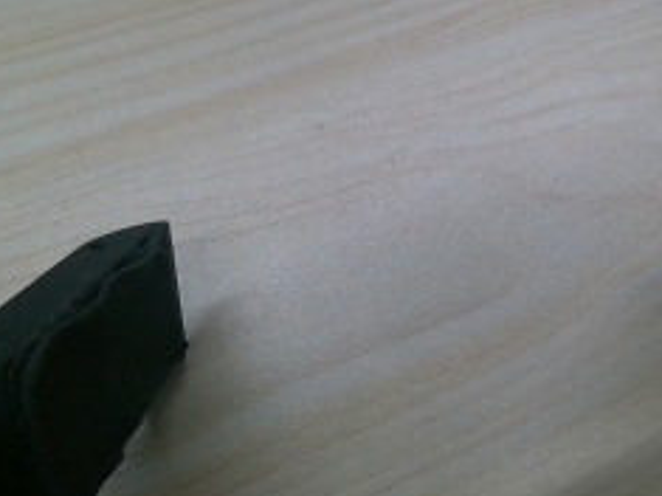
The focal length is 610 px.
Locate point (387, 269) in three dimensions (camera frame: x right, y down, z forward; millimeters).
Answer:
(10, 4, 105)

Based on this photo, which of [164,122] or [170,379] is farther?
[164,122]

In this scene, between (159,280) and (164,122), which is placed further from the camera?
(164,122)

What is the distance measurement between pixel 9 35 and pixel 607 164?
0.126 meters

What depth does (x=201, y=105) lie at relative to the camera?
124 mm

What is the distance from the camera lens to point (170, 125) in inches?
4.81

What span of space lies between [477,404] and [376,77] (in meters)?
0.067

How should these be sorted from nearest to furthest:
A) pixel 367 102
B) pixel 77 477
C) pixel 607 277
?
pixel 77 477, pixel 607 277, pixel 367 102

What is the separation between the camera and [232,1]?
5.32 inches

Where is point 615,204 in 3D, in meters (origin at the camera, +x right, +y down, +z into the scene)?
(0.051, -0.008, 0.105)

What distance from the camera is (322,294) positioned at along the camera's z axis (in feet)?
0.341

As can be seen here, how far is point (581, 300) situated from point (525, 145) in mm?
32

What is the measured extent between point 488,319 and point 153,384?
0.051 meters

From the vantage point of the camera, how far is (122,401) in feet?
0.255

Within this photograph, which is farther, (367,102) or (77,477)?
(367,102)

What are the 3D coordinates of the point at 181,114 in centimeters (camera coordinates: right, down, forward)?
(-2.9, -2.6, 12.3)

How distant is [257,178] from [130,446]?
0.049m

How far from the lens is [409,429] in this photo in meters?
0.093

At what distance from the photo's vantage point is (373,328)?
101mm

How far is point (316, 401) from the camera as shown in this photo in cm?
9.7

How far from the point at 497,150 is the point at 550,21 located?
3.6 centimetres

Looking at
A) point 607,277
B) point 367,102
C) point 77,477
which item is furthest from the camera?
point 367,102

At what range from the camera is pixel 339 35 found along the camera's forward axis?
12.8cm
